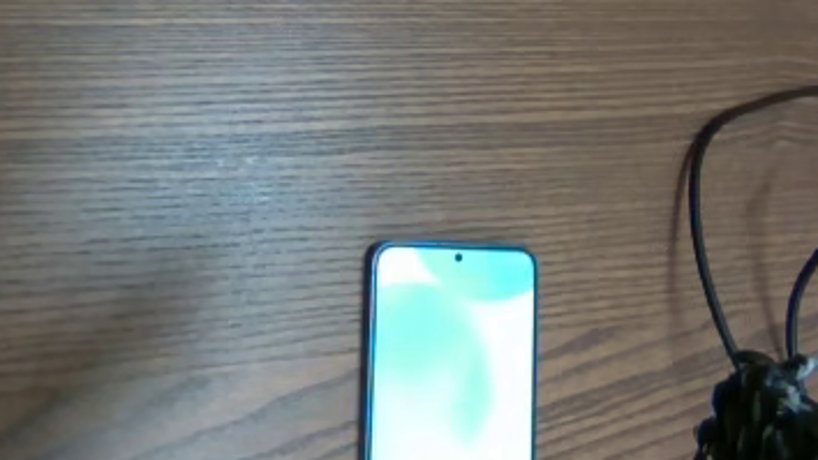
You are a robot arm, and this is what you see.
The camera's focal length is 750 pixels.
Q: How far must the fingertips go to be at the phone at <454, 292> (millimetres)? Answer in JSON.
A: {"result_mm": 223}
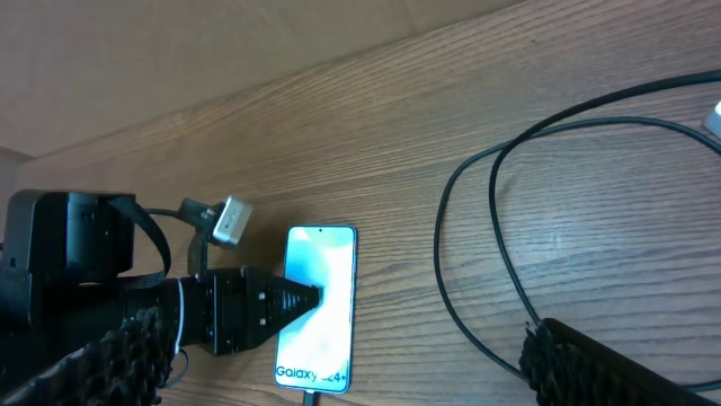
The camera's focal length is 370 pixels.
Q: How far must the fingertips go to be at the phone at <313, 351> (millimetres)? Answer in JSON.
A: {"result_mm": 292}
